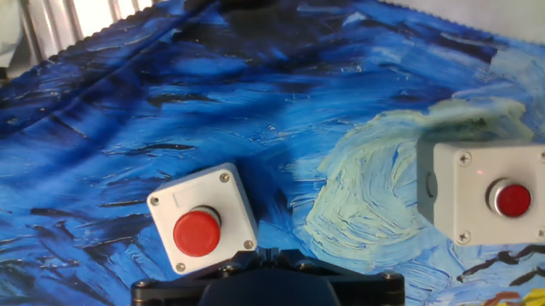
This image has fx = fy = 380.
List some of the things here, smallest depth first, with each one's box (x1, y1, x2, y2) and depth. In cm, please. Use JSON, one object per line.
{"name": "white box red button", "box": [147, 163, 257, 275], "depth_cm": 28.0}
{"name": "white box red button", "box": [417, 141, 545, 246], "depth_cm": 28.7}

